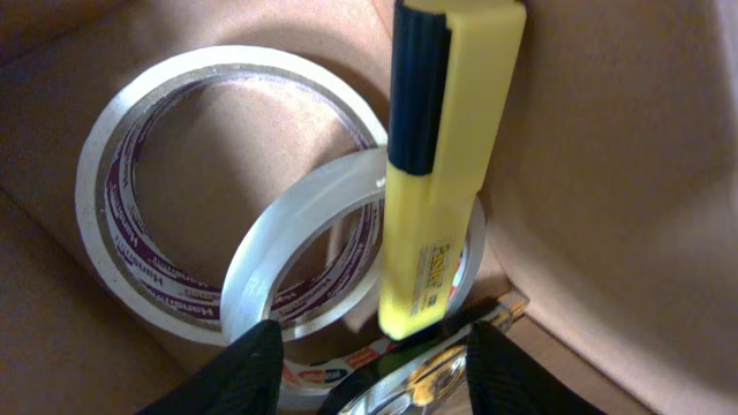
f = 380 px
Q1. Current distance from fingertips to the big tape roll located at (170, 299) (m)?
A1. 0.066 m.

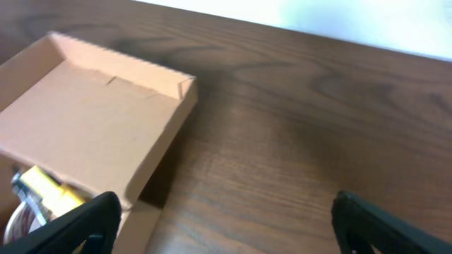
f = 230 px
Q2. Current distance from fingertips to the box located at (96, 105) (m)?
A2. 0.223 m.

